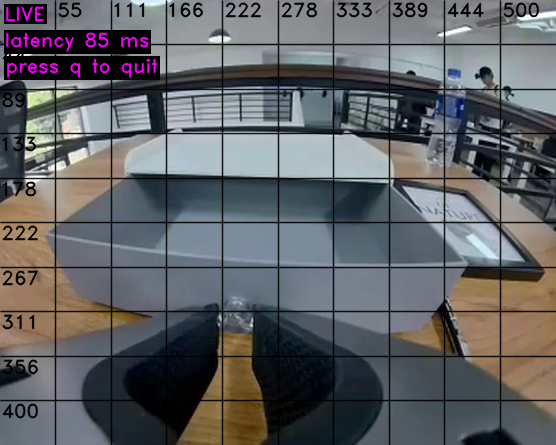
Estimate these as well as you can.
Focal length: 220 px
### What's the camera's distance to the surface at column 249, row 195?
roughly 23 centimeters

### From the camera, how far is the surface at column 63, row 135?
roughly 397 centimeters

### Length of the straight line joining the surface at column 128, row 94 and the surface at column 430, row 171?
roughly 108 centimeters

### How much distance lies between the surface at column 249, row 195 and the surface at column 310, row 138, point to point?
roughly 12 centimeters

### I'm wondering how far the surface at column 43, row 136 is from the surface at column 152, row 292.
roughly 714 centimeters

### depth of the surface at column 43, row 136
roughly 346 centimeters

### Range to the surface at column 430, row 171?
roughly 44 centimeters

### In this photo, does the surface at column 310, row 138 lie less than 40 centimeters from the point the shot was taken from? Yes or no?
yes

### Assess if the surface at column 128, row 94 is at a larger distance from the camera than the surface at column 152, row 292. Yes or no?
yes

